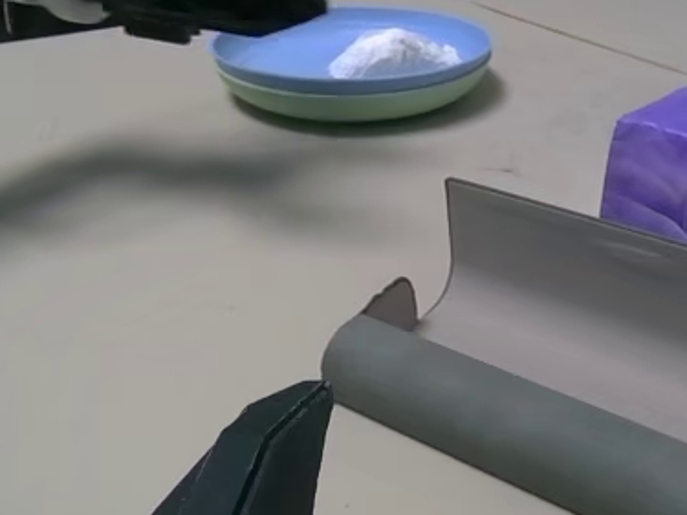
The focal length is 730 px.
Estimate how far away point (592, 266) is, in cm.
26.5
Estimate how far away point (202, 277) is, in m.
0.316
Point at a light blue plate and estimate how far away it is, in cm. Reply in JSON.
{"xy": [283, 54], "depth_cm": 54.0}
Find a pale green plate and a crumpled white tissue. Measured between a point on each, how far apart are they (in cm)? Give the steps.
Pale green plate: pixel (348, 105), depth ≈ 43.6 cm
Crumpled white tissue: pixel (381, 44), depth ≈ 44.3 cm
Offset in the image plane ≈ 4.4 cm
Depth offset = 44.3 - 43.6 = 0.7 cm
Total distance = √(offset in the image plane² + depth offset²) = √(4.4² + 0.7²) = 4.5 cm
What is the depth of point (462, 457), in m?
0.232
